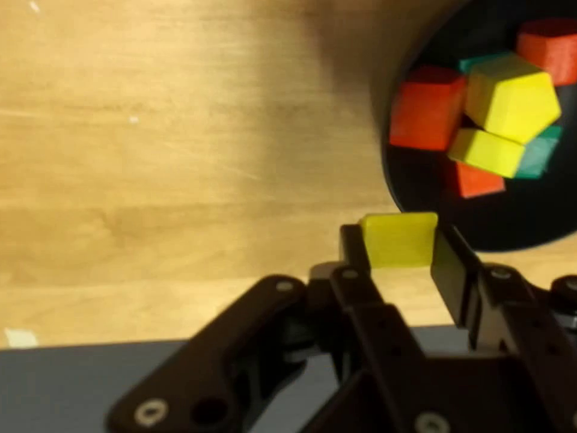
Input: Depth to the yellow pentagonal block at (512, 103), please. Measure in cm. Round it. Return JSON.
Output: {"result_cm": 22}
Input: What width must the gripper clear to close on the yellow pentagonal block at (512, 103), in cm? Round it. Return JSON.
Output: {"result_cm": 5}
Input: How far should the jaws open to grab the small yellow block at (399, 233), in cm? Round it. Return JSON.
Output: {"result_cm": 3}
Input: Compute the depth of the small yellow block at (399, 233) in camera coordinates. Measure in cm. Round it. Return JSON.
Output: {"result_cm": 16}
